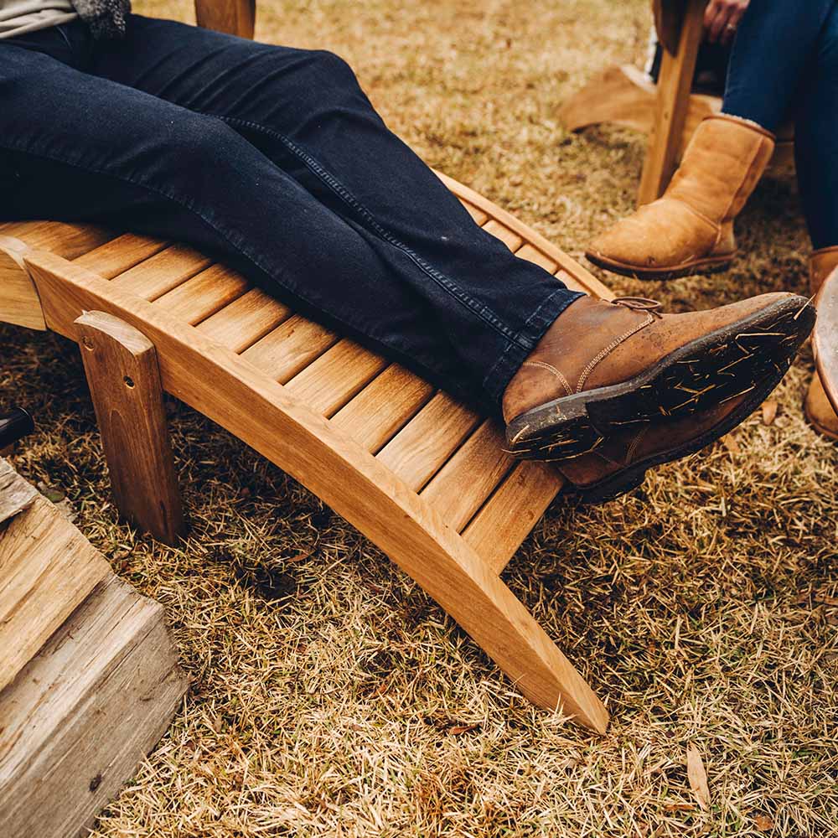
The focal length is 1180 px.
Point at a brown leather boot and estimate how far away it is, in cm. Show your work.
Pixel: (646, 374)
Edges: (505, 411), (809, 328)
Span in the image = √((809 − 505)² + (411 − 328)²) = 315 px
True span ≈ 28.2 cm
Depth = focal length × true span ÷ span in the image = 1180 × 28.2 ÷ 315 = 105.6 cm
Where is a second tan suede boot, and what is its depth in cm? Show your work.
Pixel: (692, 206)
Edges: (628, 275), (764, 129)
Span in the image = √((764 − 628)² + (275 − 129)²) = 200 px
True span ≈ 24.6 cm
Depth = focal length × true span ÷ span in the image = 1180 × 24.6 ÷ 200 = 145.1 cm
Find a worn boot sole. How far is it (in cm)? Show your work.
Pixel: (669, 385)
Edges: (509, 450), (813, 324)
Span in the image = √((813 − 509)² + (450 − 324)²) = 329 px
True span ≈ 29.0 cm
Depth = focal length × true span ÷ span in the image = 1180 × 29.0 ÷ 329 = 104.0 cm
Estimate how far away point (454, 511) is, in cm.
112.0
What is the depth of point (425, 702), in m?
1.154
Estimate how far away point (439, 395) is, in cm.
119.1
